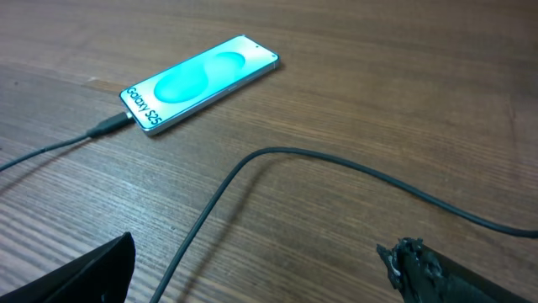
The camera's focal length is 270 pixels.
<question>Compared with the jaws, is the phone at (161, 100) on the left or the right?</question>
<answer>left</answer>
